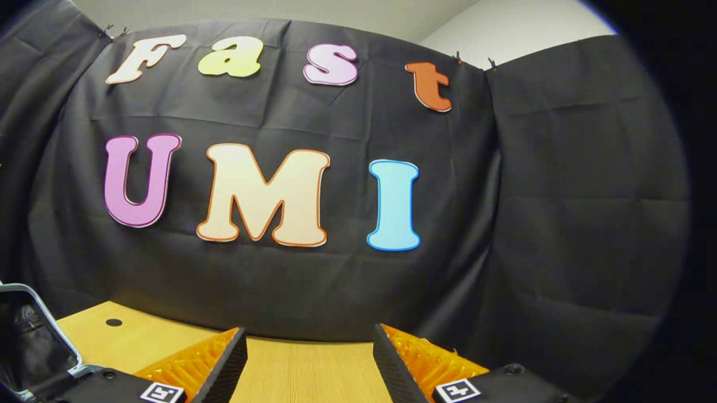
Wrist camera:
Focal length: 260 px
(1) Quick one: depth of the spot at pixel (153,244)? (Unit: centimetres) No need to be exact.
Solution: 54 cm
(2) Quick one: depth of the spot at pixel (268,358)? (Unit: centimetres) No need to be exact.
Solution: 52 cm
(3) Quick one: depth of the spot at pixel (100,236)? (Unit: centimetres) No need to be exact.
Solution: 47 cm
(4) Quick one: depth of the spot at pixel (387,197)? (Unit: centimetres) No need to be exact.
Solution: 79 cm
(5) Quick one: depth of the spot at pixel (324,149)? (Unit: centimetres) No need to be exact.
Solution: 76 cm
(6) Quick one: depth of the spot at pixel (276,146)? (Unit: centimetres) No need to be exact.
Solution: 71 cm
